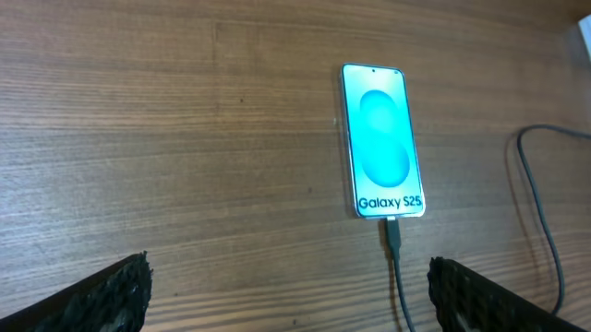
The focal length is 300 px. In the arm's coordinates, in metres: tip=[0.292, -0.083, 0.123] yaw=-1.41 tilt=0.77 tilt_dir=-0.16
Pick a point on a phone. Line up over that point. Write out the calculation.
Phone: at (389, 196)
Where the gripper would land: (240, 258)
Error right in the picture ≈ 0.127 m
Error up in the picture ≈ 0.052 m
Picture right, in the arm's axes = (cos(yaw), sin(yaw)) = (cos(-1.41), sin(-1.41)) = (0.160, -0.987)
Picture up, in the arm's axes = (-sin(yaw), cos(yaw)) = (0.987, 0.160)
Move = error right * picture right + error up * picture up = 0.127 * (0.160, -0.987) + 0.052 * (0.987, 0.160) = (0.072, -0.117) m
Target = tip + move = (0.292, -0.083) + (0.072, -0.117) = (0.364, -0.200) m
Distance to move = sqrt(0.072^2 + (-0.117)^2) = 0.137 m
Lined up before moving (within 0.02 m)? 0.137 >= 0.02, so no
